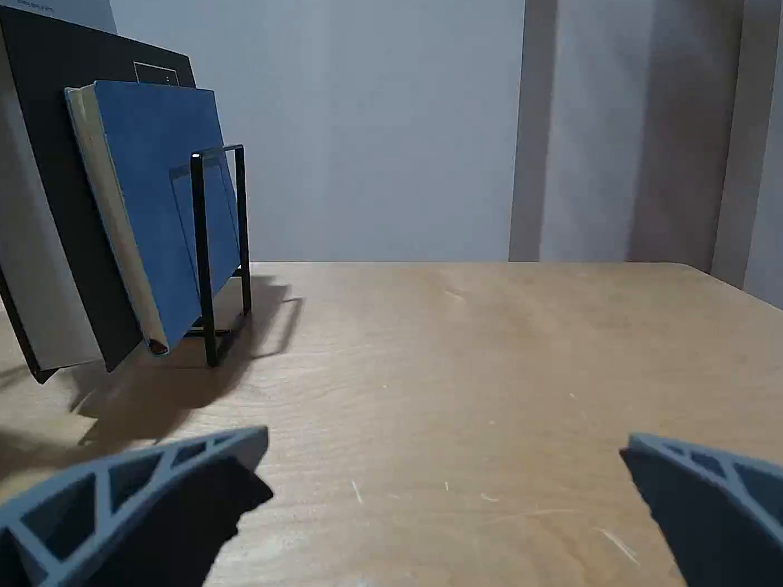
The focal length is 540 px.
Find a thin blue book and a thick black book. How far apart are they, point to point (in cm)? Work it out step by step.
Thin blue book: pixel (140, 134), depth ≈ 27.4 cm
Thick black book: pixel (6, 61), depth ≈ 19.6 cm
Offset across the image ≈ 2.4 cm
Depth offset = 27.4 - 19.6 = 7.8 cm
Total distance = √(offset across the image² + depth offset²) = √(2.4² + 7.8²) = 8.2 cm
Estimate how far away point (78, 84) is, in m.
0.248
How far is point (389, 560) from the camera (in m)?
0.205
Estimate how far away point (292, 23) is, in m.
1.431
